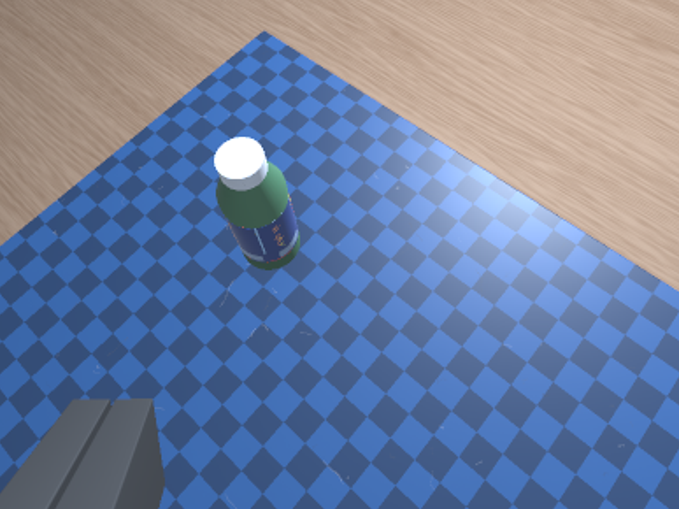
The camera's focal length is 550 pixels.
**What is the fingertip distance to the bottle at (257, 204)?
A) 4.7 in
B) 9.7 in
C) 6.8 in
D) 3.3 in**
B

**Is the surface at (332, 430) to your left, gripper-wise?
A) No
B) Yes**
A

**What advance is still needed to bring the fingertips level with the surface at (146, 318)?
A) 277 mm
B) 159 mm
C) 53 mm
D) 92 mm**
A

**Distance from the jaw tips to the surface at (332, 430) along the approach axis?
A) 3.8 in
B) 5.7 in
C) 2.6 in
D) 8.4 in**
D

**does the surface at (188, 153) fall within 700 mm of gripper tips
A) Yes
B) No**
A

